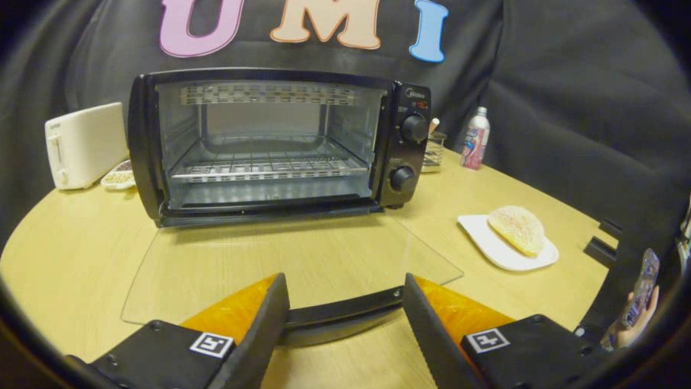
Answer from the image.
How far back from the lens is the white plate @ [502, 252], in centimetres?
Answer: Approx. 27 cm
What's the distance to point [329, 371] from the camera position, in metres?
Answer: Approx. 0.13 m
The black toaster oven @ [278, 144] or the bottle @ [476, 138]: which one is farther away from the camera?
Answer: The bottle
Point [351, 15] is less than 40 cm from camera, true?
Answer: No
